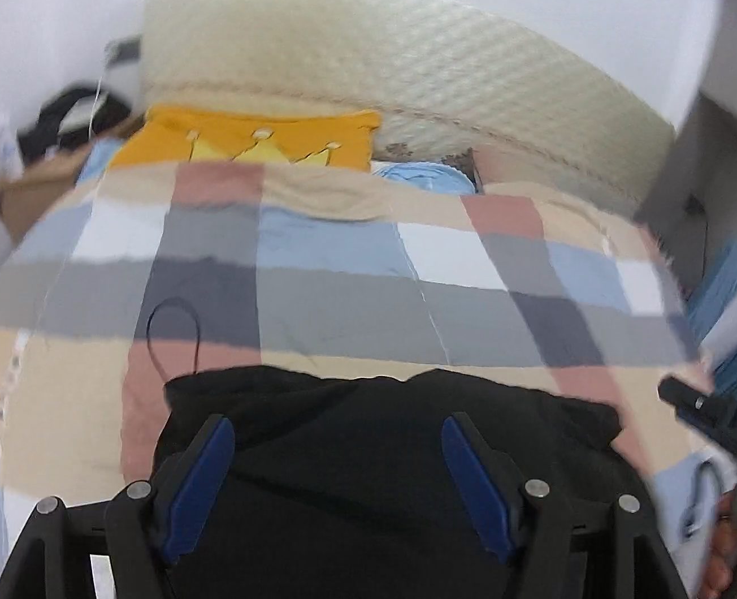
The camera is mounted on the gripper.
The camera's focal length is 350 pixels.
The scene depth at pixel column 555, row 286 is 668 mm.
In this image, the depth of pixel column 620, row 225 is roughly 815 mm.
As the crow flies, pixel column 122, row 89 to pixel column 493, row 225 is 1221 mm.
